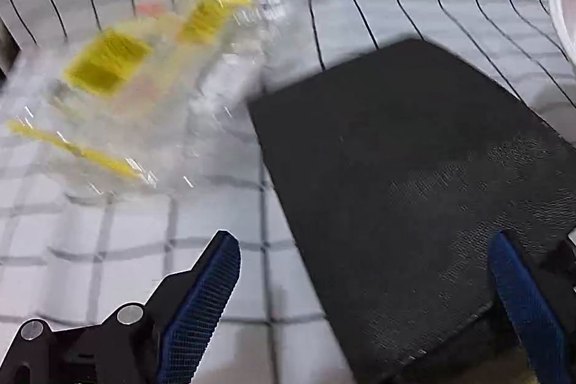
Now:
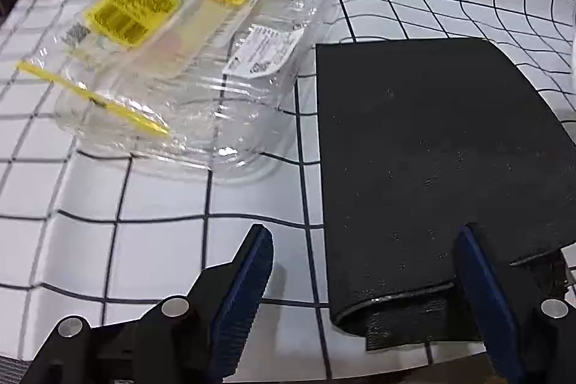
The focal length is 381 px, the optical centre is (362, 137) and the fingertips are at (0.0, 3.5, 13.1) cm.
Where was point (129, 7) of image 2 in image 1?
[105, 60]
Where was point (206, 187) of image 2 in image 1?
[174, 217]
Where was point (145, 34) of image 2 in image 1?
[120, 83]
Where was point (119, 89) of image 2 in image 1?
[97, 137]
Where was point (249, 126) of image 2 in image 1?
[214, 155]
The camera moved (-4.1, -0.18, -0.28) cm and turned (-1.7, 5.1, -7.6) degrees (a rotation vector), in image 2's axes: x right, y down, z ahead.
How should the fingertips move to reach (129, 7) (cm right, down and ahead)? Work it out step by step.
Same point in image 1: (105, 60)
Lens distortion: too large to triangulate
Depth ≈ 21.1 cm
Right of the camera ≈ -15.8 cm
Down from the camera ≈ -8.7 cm
Offset = (right, down, depth) − fingertips = (-15.8, -8.7, 21.1) − (0.0, 3.5, 13.1) = (-15.8, -12.2, 8.0) cm
Would closing now pinch that exact spot? no
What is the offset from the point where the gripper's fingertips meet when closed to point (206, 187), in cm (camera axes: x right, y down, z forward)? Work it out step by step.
Same point in image 1: (174, 217)
Lens distortion: too large to triangulate
Depth ≈ 16.4 cm
Right of the camera ≈ -7.2 cm
Down from the camera ≈ 2.3 cm
Offset = (right, down, depth) − fingertips = (-7.2, 2.3, 16.4) − (0.0, 3.5, 13.1) = (-7.2, -1.2, 3.3) cm
Would closing now pinch that exact spot? no
